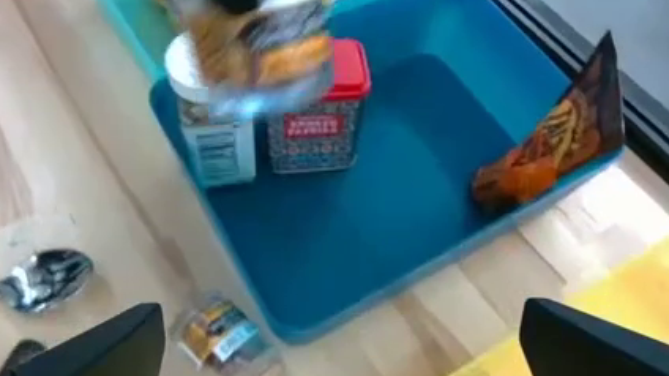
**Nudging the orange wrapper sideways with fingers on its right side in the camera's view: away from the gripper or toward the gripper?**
Toward the gripper.

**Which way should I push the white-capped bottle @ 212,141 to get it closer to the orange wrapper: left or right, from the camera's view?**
Right.

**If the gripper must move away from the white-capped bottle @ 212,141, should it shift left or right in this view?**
Right.

